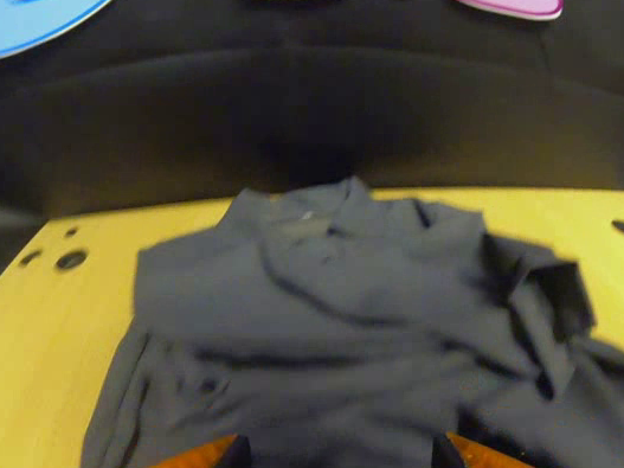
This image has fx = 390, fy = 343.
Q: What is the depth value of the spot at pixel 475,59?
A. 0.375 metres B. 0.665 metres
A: A. 0.375 metres
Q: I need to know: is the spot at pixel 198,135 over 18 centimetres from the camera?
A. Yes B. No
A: A. Yes
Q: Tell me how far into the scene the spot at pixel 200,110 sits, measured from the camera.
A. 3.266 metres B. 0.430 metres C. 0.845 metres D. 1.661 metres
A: B. 0.430 metres
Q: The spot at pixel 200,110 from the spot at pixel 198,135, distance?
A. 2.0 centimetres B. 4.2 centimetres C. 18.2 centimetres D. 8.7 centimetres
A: B. 4.2 centimetres
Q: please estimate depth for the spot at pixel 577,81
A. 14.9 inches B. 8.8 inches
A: A. 14.9 inches
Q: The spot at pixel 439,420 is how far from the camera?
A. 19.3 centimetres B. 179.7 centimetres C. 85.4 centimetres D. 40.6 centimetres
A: A. 19.3 centimetres
